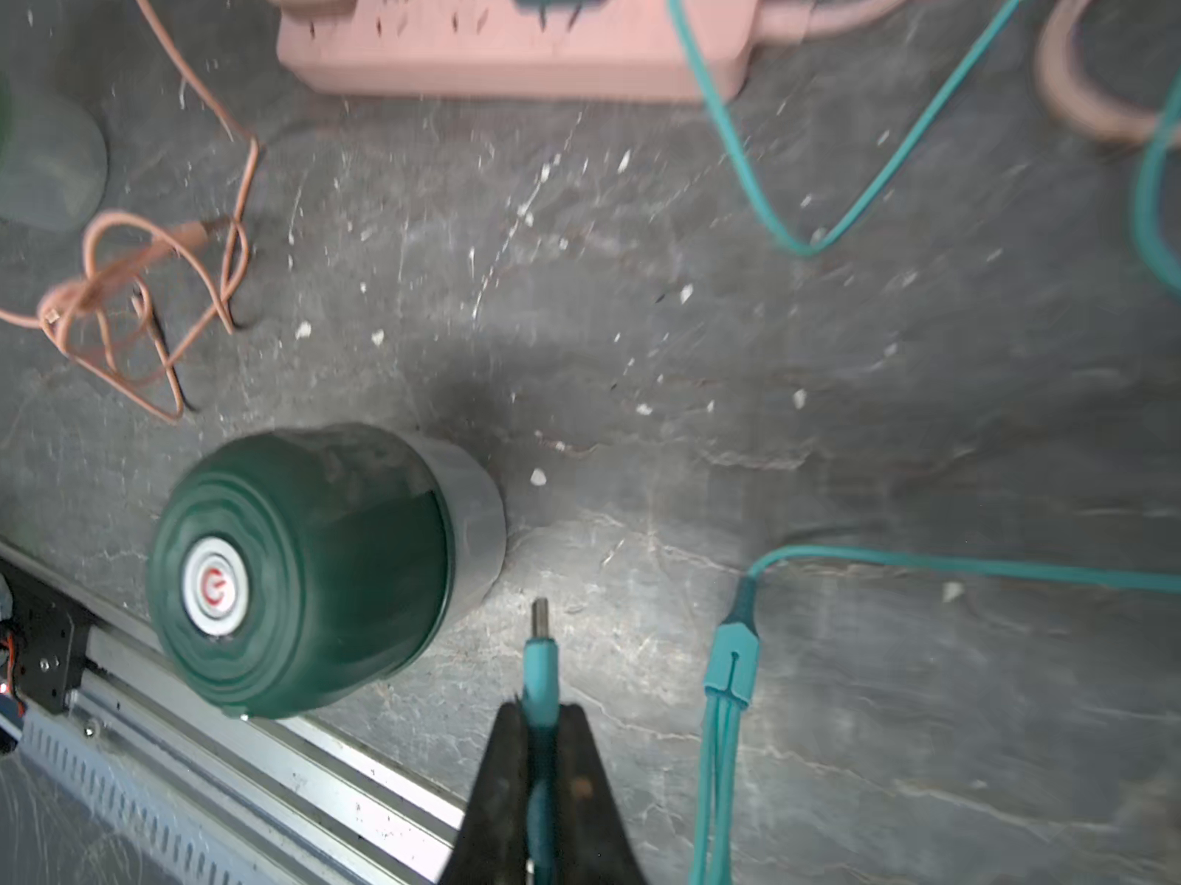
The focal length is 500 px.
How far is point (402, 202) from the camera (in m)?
0.259
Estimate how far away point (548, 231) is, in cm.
23.1
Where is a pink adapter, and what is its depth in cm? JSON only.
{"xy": [362, 47], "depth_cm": 23.2}
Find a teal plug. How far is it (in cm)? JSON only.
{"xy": [539, 658], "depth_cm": 9.3}
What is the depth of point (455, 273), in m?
0.248
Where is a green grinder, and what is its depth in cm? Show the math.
Position in the image: (332, 539)
Edge pixels: (268, 433), (380, 677)
Span in the image = sqrt((380 - 268)^2 + (677 - 433)^2) = 268 px
Real span: about 7.9 cm
Distance from the camera = focal length * real span / span in the image = 500 * 7.9 / 268 = 14.7 cm
